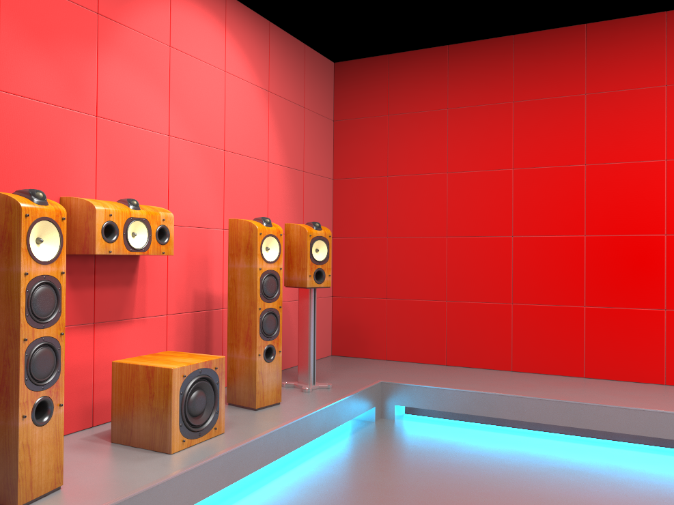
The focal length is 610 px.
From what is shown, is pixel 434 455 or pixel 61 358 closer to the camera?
pixel 61 358

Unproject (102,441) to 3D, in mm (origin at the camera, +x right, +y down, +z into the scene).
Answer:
(-1046, 841, 2701)

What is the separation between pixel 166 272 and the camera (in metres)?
3.36

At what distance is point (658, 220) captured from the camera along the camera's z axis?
13.3ft

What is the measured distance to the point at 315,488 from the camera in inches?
111

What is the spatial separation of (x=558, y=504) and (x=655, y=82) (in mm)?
2907

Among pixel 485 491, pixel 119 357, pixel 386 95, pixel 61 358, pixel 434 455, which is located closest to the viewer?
pixel 61 358

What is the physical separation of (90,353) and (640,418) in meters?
2.95

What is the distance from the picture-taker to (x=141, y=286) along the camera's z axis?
3.20 meters

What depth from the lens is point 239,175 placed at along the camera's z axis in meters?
3.97

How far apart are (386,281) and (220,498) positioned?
2568 millimetres

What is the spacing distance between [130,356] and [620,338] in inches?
125

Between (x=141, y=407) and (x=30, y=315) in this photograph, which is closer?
(x=30, y=315)

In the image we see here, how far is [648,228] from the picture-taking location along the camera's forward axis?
407 centimetres

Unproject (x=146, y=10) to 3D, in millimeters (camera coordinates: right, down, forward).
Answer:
(-1012, -1286, 3223)

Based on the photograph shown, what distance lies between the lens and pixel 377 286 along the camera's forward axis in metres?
4.96

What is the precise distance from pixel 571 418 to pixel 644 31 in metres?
2.64

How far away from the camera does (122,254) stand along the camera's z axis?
9.12 feet

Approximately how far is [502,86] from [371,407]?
8.34 ft

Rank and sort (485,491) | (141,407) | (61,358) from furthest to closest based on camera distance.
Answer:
(485,491), (141,407), (61,358)

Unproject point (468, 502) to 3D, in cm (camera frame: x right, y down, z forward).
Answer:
(58, 110, 267)

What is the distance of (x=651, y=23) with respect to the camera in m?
4.08

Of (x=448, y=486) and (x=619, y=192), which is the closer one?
(x=448, y=486)
